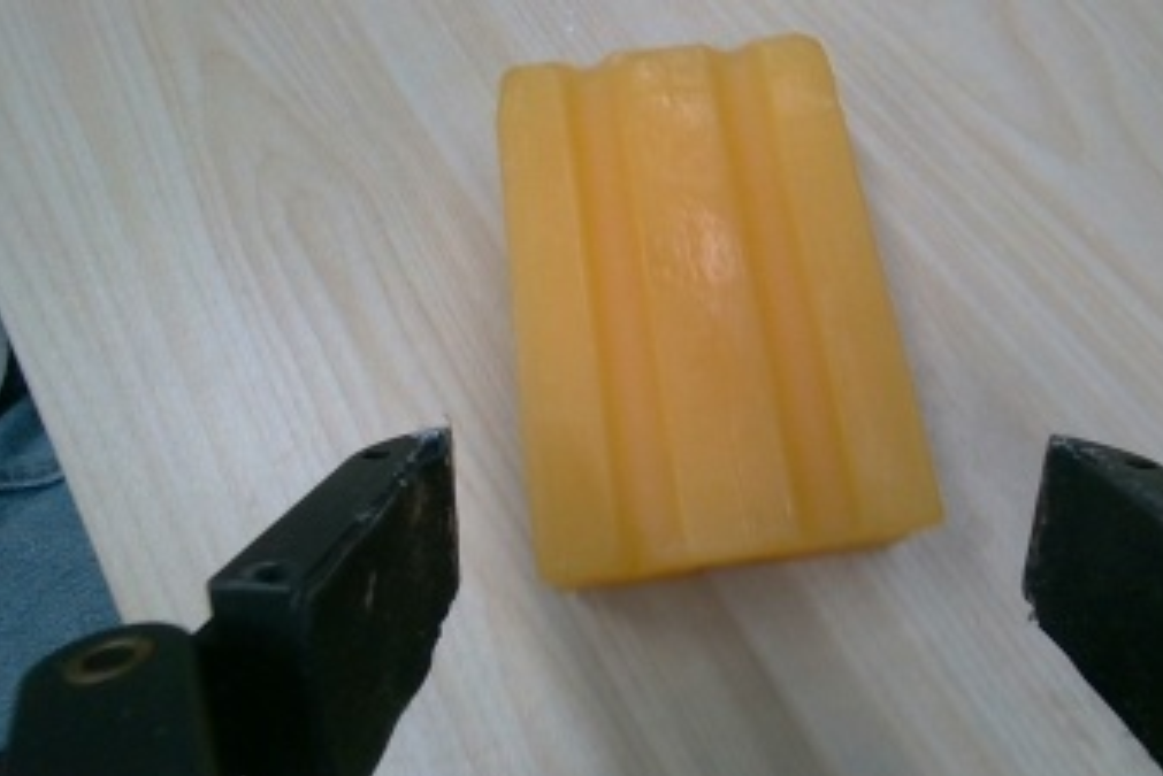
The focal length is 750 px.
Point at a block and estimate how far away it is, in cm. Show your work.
Location: (709, 291)
Edge pixels: (514, 333), (883, 280)
Size in the image = √((883 − 514)² + (333 − 280)²) = 373 px
True size ≈ 7.1 cm
Depth = focal length × true size / size in the image = 750 × 7.1 / 373 = 14.3 cm
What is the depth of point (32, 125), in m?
0.190
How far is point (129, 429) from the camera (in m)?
0.167
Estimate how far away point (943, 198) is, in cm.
17.9
